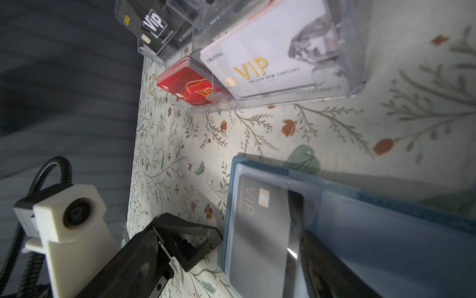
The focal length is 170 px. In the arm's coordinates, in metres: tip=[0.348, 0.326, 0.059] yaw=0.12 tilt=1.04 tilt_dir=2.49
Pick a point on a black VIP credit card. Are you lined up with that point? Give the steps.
Black VIP credit card: pixel (260, 237)
Where the gripper would land if lowered straight down: (265, 229)
Error right in the picture ≈ -0.005 m
Error up in the picture ≈ -0.006 m
Picture right, in the arm's axes = (cos(yaw), sin(yaw)) = (cos(0.12), sin(0.12)) = (0.993, 0.120)
Picture up, in the arm's axes = (-sin(yaw), cos(yaw)) = (-0.120, 0.993)
Move = error right × picture right + error up × picture up = -0.005 × (0.993, 0.120) + (-0.006) × (-0.120, 0.993) = (-0.004, -0.007) m
Target = tip + move = (0.348, 0.326) + (-0.004, -0.007) = (0.344, 0.319) m
Distance to move = √((-0.004)² + (-0.007)²) = 0.008 m
Lined up (within 0.02 m)? 0.008 < 0.02, so yes
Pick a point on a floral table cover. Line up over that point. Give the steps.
Floral table cover: pixel (390, 141)
Where the gripper would land if lowered straight down: (265, 229)
Error right in the picture ≈ 0.068 m
Error up in the picture ≈ 0.048 m
Picture right, in the arm's axes = (cos(yaw), sin(yaw)) = (cos(0.12), sin(0.12)) = (0.993, 0.120)
Picture up, in the arm's axes = (-sin(yaw), cos(yaw)) = (-0.120, 0.993)
Move = error right × picture right + error up × picture up = 0.068 × (0.993, 0.120) + 0.048 × (-0.120, 0.993) = (0.062, 0.056) m
Target = tip + move = (0.348, 0.326) + (0.062, 0.056) = (0.410, 0.382) m
Distance to move = √(0.062² + 0.056²) = 0.084 m
Lined up to begin with (within 0.02 m)? 0.084 ≥ 0.02, so no
